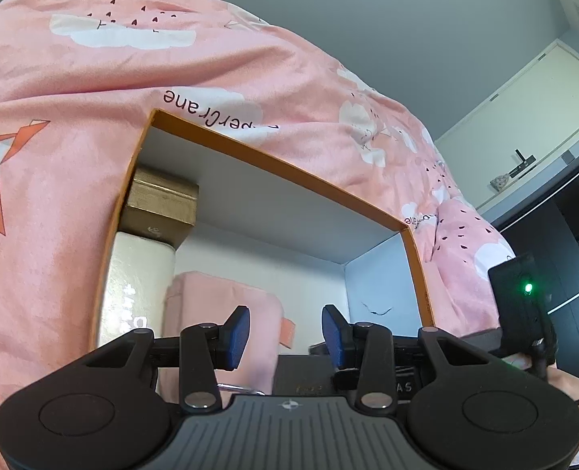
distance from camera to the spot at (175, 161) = 22.9 centimeters
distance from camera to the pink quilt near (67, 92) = 22.2 centimeters
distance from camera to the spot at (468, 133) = 213.0 centimeters
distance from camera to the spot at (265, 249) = 33.9 centimeters
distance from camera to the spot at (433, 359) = 7.2 centimeters
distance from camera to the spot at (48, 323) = 15.2 centimeters
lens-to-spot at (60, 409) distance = 4.4 centimeters
